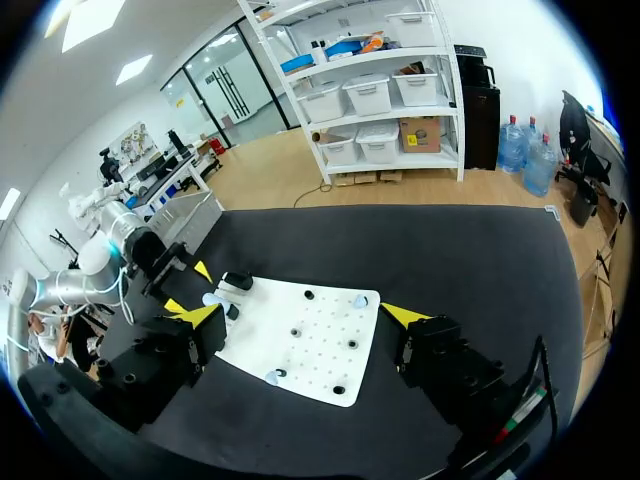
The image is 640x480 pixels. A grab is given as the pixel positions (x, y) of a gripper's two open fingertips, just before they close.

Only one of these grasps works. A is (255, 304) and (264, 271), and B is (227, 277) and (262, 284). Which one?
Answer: B

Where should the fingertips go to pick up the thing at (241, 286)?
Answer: [[236, 299], [247, 270]]

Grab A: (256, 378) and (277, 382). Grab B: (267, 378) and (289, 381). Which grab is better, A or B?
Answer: B

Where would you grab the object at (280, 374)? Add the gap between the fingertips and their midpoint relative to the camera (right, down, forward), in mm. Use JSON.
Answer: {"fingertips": [[274, 364], [287, 389]], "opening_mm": 40, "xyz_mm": [-34, 182, 223]}

